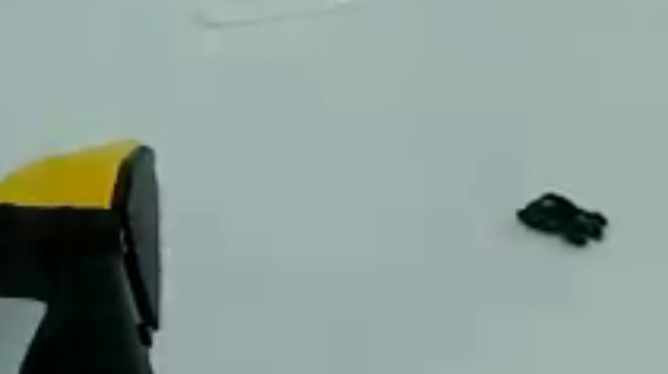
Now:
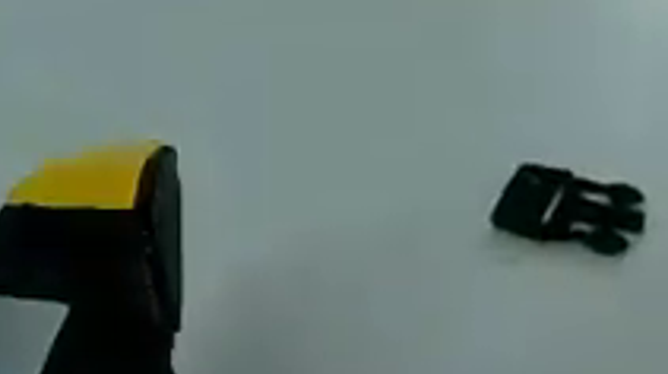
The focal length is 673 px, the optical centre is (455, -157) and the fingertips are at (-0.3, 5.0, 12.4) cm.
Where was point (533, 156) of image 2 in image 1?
[556, 191]
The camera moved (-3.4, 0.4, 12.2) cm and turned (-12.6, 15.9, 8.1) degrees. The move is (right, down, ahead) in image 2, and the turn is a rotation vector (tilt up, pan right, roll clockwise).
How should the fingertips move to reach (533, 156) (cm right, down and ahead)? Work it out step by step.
Same point in image 1: (556, 191)
Lens distortion: too large to triangulate
Depth by eye ≈ 15.6 cm
Right of the camera ≈ 2.0 cm
Down from the camera ≈ 7.9 cm
Offset = (right, down, depth) - fingertips = (2.0, 7.9, 15.6) - (-0.3, 5.0, 12.4) = (2.3, 2.9, 3.2) cm
Would the fingertips close on that exact spot? no
